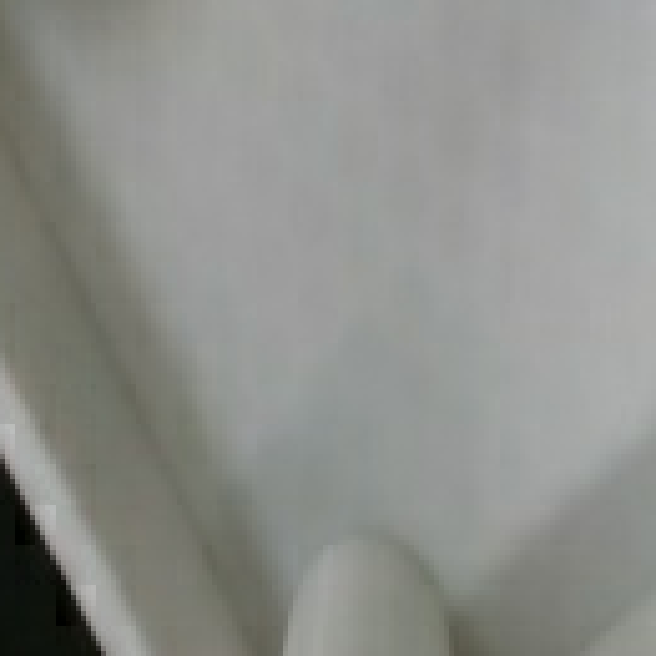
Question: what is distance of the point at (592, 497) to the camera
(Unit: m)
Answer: 0.138m

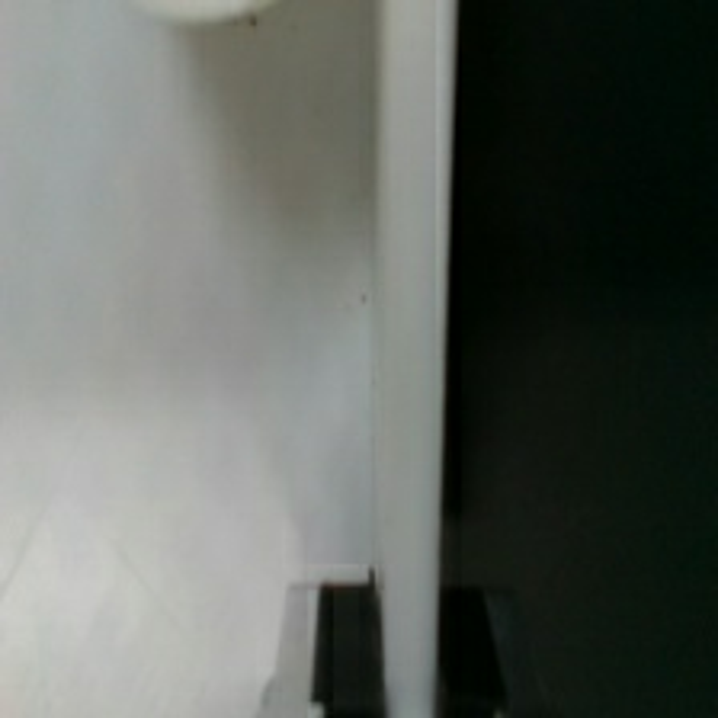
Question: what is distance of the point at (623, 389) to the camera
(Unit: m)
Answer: 0.092m

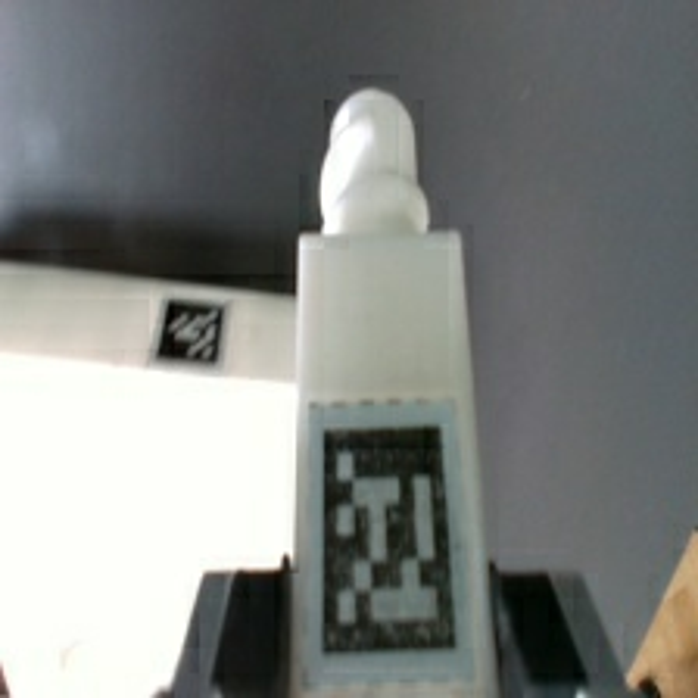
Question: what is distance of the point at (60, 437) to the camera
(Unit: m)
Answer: 0.198m

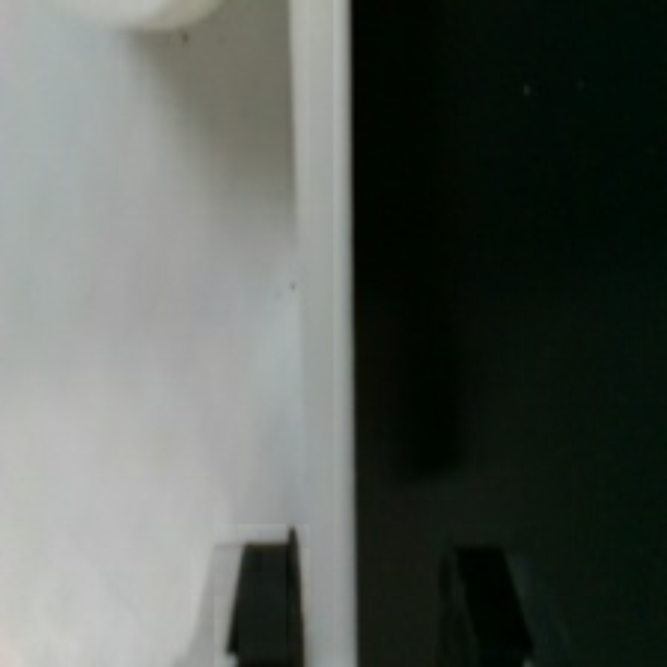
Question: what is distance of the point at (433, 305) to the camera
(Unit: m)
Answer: 0.091m

